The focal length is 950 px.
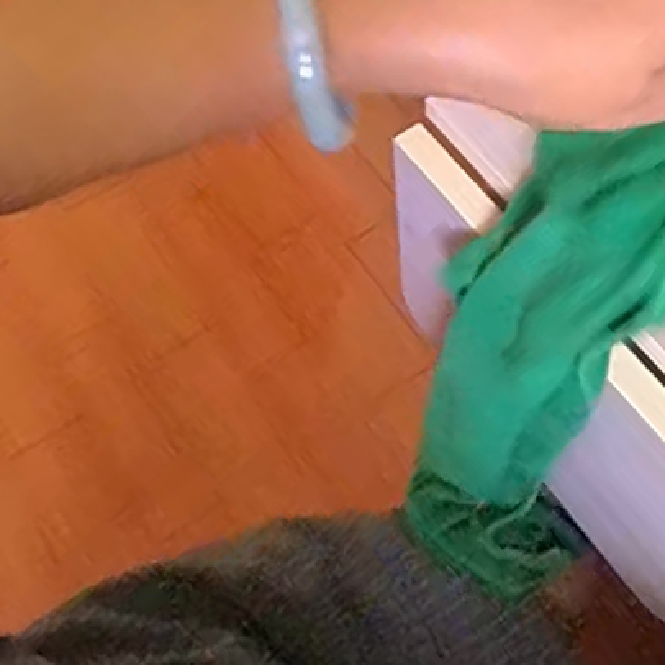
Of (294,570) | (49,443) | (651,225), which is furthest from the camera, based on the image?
(49,443)

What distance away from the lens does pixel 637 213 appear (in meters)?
0.36

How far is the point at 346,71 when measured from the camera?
0.30m

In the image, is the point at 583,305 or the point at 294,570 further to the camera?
the point at 294,570

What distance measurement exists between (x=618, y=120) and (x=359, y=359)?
1.00m

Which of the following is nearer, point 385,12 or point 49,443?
point 385,12

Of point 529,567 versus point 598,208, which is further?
point 529,567

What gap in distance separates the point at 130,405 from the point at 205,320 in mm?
155

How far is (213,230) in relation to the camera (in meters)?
1.36

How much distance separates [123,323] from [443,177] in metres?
0.86

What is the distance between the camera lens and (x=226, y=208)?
1.36m

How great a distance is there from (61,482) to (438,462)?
77.5 cm

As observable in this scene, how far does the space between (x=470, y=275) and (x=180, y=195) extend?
942 mm

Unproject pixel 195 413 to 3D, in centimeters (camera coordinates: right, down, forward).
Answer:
(-18.4, 10.9, 129.5)

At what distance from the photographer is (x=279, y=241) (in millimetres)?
1360

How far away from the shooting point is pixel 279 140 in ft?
4.44

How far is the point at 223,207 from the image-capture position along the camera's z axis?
1.37 metres

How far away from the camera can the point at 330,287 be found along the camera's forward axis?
1349 mm

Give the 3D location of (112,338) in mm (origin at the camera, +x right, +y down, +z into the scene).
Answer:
(-297, 7, 1295)

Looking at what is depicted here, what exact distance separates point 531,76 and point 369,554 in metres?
0.41

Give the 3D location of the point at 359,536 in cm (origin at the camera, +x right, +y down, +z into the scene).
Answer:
(1.8, 13.6, 64.0)

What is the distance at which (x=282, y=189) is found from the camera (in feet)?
4.49

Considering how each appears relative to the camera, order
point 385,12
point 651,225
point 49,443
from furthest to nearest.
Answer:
point 49,443, point 651,225, point 385,12
